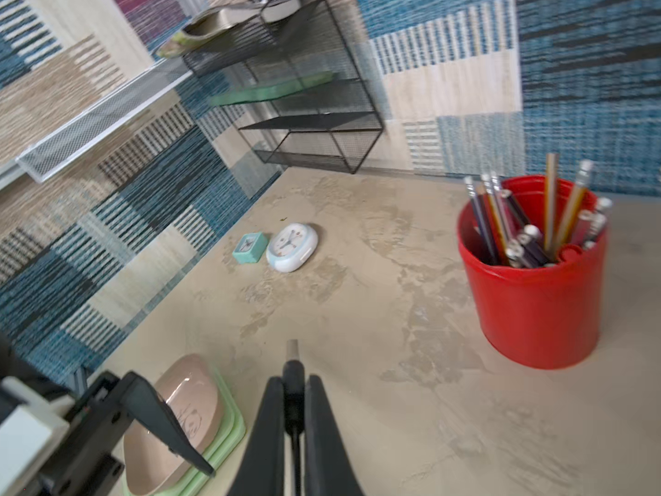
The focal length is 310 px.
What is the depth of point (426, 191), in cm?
58.1
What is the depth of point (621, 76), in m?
0.351
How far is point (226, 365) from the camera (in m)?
0.528
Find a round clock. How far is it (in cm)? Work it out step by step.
Location: (292, 244)
Endpoints: (272, 266), (311, 227)
Size in pixels = √((311 - 272)² + (266 - 227)²) = 55 px
True size ≈ 10.5 cm
Depth = focal length · true size / size in pixels = 310 · 10.5 / 55 = 59.2 cm
